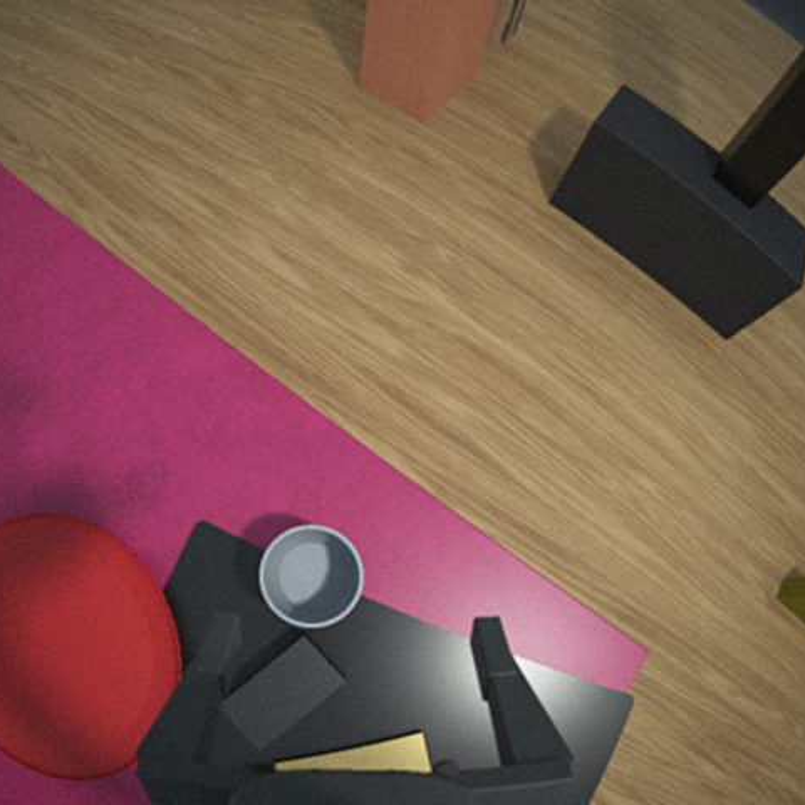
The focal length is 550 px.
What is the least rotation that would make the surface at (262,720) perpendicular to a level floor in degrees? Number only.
90
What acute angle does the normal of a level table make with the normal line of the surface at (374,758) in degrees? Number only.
0
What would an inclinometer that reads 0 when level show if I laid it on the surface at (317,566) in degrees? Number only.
0
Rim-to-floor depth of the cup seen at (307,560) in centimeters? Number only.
5.7
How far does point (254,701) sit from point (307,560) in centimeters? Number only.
14.4
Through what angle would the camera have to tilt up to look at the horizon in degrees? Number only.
71
